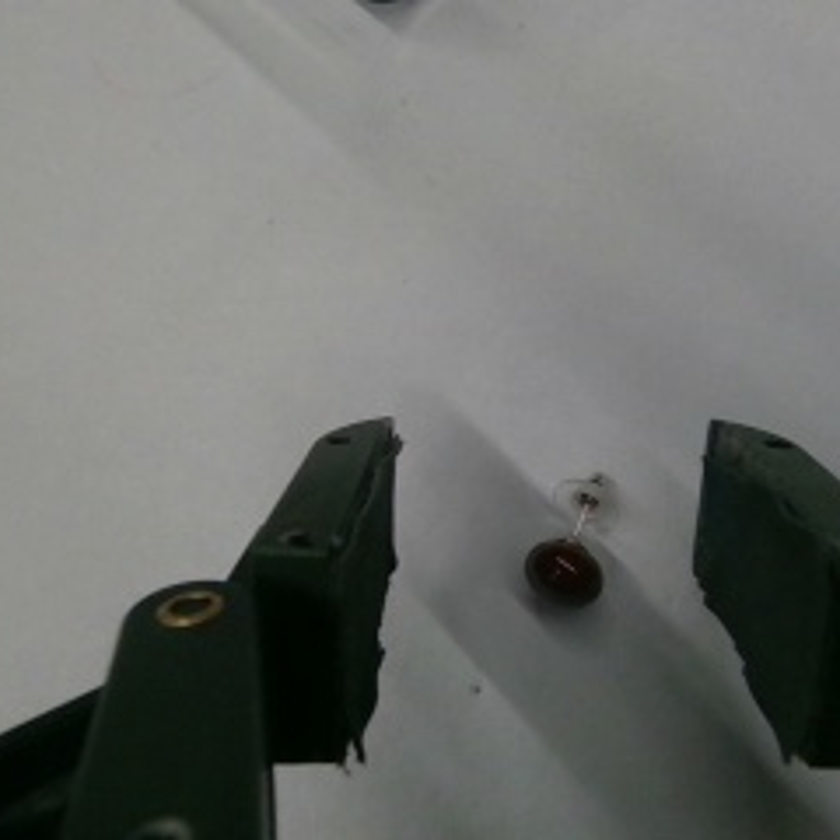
please estimate depth for the small dark red bead
Tell me briefly.

That's 4.2 inches.

Let's figure out how wide the small dark red bead is. Tell me briefly.

Around 0.4 inches across.

